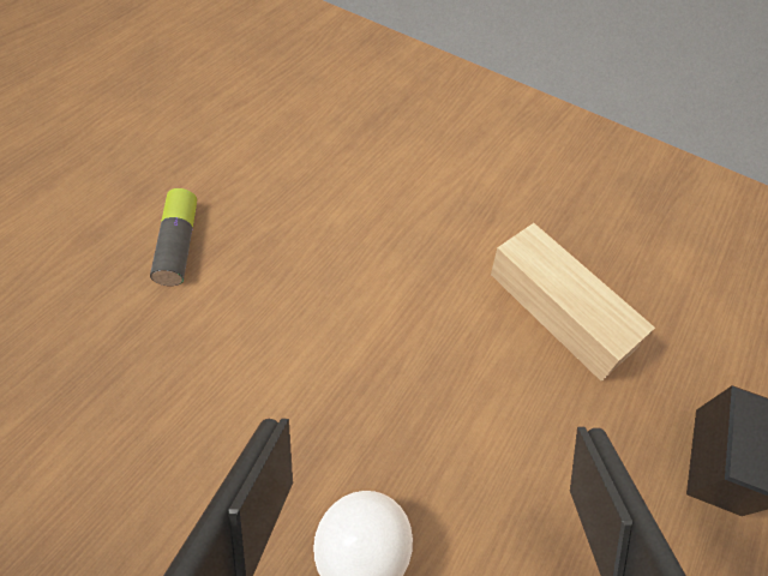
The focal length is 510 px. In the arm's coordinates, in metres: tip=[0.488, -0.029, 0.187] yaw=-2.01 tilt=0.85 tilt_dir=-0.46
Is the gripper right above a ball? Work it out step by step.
Ball: at (364, 537)
Where the gripper would land if lowered vertically: (421, 529)
Error right in the picture ~ -0.024 m
Error up in the picture ~ -0.008 m
Picture right, in the arm's axes = (cos(yaw), sin(yaw)) = (cos(-2.01), sin(-2.01)) = (-0.425, -0.905)
Picture up, in the arm's axes = (-sin(yaw), cos(yaw)) = (0.905, -0.425)
Move = error right * picture right + error up * picture up = -0.024 * (-0.425, -0.905) + (-0.008) * (0.905, -0.425) = (0.003, 0.025) m
Goal = tip + move = (0.488, -0.029) + (0.003, 0.025) = (0.491, -0.004) m
Length of the move = sqrt(0.003**2 + 0.025**2) = 0.025 m
Lined up (within 0.02 m)? 0.025 >= 0.02, so no
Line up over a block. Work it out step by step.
Block: at (569, 300)
Where the gripper would land if lowered vertically: (421, 529)
Error right in the picture ~ 0.078 m
Error up in the picture ~ 0.116 m
Picture right, in the arm's axes = (cos(yaw), sin(yaw)) = (cos(-2.01), sin(-2.01)) = (-0.425, -0.905)
Picture up, in the arm's axes = (-sin(yaw), cos(yaw)) = (0.905, -0.425)
Move = error right * picture right + error up * picture up = 0.078 * (-0.425, -0.905) + 0.116 * (0.905, -0.425) = (0.072, -0.120) m
Goal = tip + move = (0.488, -0.029) + (0.072, -0.120) = (0.560, -0.149) m
Length of the move = sqrt(0.072**2 + (-0.120)**2) = 0.140 m
Lined up before moving (within 0.02 m)? 0.140 >= 0.02, so no
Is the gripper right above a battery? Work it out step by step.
Battery: at (174, 238)
Where the gripper would land if lowered vertically: (421, 529)
Error right in the picture ~ -0.158 m
Error up in the picture ~ 0.156 m
Picture right, in the arm's axes = (cos(yaw), sin(yaw)) = (cos(-2.01), sin(-2.01)) = (-0.425, -0.905)
Picture up, in the arm's axes = (-sin(yaw), cos(yaw)) = (0.905, -0.425)
Move = error right * picture right + error up * picture up = -0.158 * (-0.425, -0.905) + 0.156 * (0.905, -0.425) = (0.208, 0.077) m
Goal = tip + move = (0.488, -0.029) + (0.208, 0.077) = (0.696, 0.048) m
Length of the move = sqrt(0.208**2 + 0.077**2) = 0.222 m
Lined up (within 0.02 m)? 0.222 >= 0.02, so no
